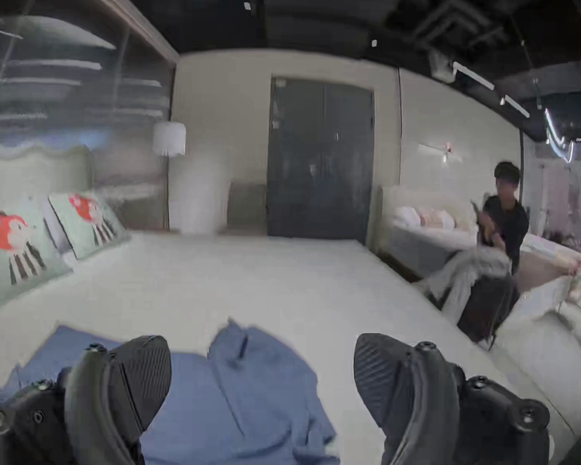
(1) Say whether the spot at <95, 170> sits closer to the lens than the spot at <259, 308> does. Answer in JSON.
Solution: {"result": false}
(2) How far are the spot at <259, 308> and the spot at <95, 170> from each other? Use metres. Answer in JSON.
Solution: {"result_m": 1.69}
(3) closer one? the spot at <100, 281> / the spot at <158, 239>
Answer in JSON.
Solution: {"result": "spot at <100, 281>"}
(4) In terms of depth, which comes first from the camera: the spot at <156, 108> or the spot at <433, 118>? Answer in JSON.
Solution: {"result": "spot at <156, 108>"}
